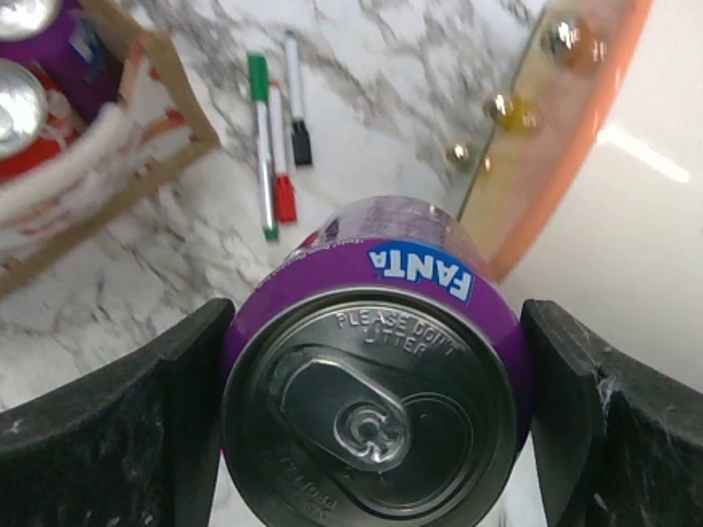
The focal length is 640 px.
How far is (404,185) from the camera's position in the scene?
1.521 feet

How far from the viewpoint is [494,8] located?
1.642ft

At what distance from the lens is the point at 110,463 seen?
84 millimetres

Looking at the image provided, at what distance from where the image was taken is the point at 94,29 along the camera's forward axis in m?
0.370

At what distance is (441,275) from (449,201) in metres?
0.353

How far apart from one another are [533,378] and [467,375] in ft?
0.065

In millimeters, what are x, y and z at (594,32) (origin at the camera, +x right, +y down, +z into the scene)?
(102, -97, 253)

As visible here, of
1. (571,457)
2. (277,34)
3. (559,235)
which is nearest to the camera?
(571,457)

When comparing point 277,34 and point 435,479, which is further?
point 277,34

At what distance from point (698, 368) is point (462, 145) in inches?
8.06

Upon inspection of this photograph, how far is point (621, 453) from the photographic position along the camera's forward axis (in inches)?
3.20

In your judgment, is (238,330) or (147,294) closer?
(238,330)

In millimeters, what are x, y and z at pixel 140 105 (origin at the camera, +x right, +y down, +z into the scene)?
(-106, -80, 327)

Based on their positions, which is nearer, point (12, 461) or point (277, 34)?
point (12, 461)

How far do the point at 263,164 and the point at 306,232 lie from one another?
56 millimetres

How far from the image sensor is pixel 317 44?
1.569 feet

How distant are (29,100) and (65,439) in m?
0.303

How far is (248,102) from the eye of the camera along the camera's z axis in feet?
1.523

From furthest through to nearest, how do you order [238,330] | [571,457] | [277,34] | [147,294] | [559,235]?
1. [277,34]
2. [147,294]
3. [559,235]
4. [238,330]
5. [571,457]

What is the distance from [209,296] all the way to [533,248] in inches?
10.15

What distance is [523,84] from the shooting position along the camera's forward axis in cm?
35.0

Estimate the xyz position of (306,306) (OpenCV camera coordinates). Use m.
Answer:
(-0.008, 0.007, 0.114)

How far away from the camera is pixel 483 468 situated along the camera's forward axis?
11.7 cm
